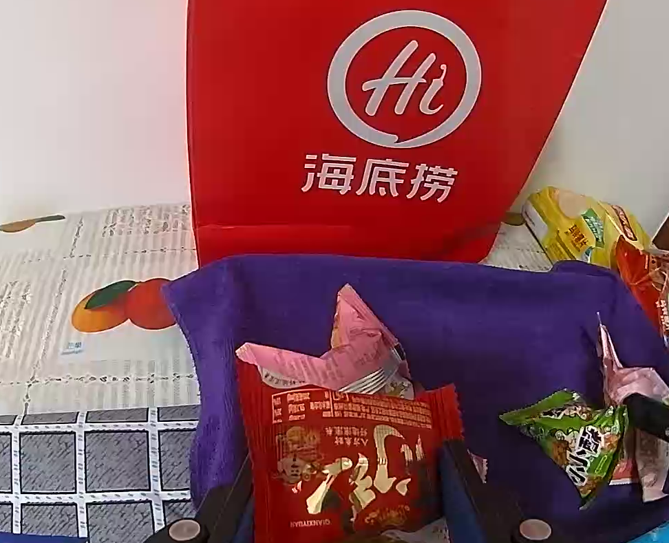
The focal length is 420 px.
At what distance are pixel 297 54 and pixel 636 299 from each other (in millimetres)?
331

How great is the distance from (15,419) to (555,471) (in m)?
0.328

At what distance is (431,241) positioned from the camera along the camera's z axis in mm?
299

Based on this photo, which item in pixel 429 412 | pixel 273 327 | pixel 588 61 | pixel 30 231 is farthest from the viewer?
pixel 588 61

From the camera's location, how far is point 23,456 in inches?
6.65

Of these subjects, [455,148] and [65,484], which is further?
[455,148]

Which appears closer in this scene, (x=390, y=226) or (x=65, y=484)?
(x=65, y=484)

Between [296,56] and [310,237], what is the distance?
0.122m

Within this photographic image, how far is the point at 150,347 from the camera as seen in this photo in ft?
0.798

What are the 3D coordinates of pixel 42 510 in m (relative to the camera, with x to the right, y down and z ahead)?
(-0.154, 0.113, 0.153)

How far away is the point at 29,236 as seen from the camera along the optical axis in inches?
11.83

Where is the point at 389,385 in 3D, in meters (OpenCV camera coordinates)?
(0.026, 0.054, 0.195)

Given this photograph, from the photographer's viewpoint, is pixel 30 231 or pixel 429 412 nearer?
pixel 429 412

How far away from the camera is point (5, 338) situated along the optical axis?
0.742 ft

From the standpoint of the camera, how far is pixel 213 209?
25.2 cm

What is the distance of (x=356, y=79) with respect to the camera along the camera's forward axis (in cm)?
20.5

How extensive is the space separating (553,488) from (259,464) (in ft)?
0.671

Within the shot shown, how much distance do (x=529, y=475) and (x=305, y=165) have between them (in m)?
0.225

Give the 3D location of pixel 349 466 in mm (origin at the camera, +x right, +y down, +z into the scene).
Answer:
(3, 47, 96)

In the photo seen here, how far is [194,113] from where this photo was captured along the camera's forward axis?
0.204m

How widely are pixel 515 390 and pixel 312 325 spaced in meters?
0.141

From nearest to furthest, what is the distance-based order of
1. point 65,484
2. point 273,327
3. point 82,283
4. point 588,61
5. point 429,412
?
point 429,412 → point 65,484 → point 273,327 → point 82,283 → point 588,61

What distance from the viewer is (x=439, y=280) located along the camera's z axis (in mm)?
286
